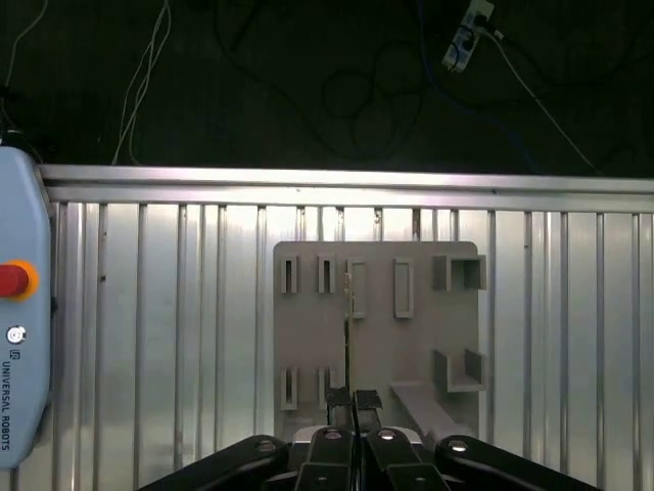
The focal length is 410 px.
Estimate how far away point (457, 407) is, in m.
0.41
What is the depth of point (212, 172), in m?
0.41
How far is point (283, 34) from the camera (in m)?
1.25
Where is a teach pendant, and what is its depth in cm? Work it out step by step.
Pixel: (15, 308)
Edge pixels: (25, 153), (25, 457)
Apparent size = 457 − 153 = 304 px
True size ≈ 28.1 cm
Distance from the camera = focal length × true size / apparent size = 410 × 28.1 / 304 = 37.9 cm
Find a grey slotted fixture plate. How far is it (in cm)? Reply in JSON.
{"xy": [308, 343], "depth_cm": 40.3}
